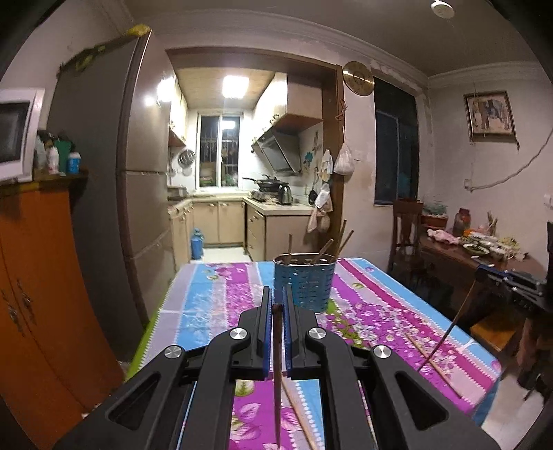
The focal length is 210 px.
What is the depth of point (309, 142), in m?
2.169
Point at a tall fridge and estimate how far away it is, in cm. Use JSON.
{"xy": [108, 143], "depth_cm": 61.0}
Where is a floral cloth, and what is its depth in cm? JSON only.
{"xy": [371, 310], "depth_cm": 52.9}
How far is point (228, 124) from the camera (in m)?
3.387
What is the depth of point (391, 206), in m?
1.910
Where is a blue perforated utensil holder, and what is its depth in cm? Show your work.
Position in the image: (311, 281)
Edge pixels: (274, 275), (331, 284)
Apparent size = sqrt((331 - 274)^2 + (284 - 275)^2) = 58 px
True size: about 14.4 cm
Distance from the camera = focal length * true size / apparent size = 210 * 14.4 / 58 = 52.1 cm
